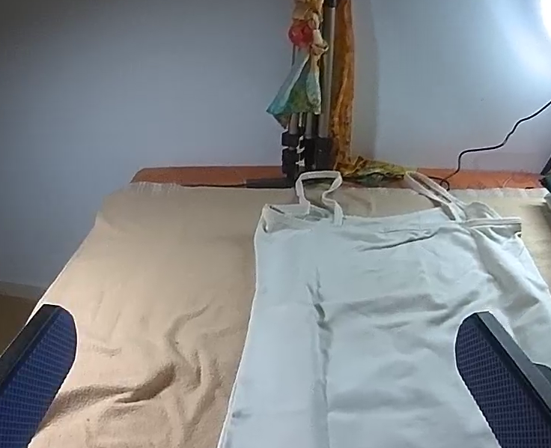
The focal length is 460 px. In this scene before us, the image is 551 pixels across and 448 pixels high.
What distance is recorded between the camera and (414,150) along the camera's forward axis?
75.2cm

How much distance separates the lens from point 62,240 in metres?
0.884

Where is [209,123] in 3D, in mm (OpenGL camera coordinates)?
(-109, 166, -741)

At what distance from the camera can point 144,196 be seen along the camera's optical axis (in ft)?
2.176

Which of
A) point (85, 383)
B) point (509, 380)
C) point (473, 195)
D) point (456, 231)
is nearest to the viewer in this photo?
point (509, 380)

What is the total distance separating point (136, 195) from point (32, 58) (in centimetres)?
33.0

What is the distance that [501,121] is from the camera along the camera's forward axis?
2.334ft

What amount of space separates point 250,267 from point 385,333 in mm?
178

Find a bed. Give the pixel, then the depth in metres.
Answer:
(144, 300), 0.477 metres

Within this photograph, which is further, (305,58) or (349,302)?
(305,58)

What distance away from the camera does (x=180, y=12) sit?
646 millimetres

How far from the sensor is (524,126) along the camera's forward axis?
2.329ft

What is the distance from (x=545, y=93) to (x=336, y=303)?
547 millimetres

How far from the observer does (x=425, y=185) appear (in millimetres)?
704

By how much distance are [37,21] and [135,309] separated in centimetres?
54.3

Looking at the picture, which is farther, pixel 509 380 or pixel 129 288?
pixel 129 288

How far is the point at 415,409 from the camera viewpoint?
35.2 centimetres

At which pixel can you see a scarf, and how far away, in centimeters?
[344,85], 65.7 centimeters

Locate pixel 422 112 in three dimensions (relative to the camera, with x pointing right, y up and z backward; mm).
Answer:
(246, 180, -716)
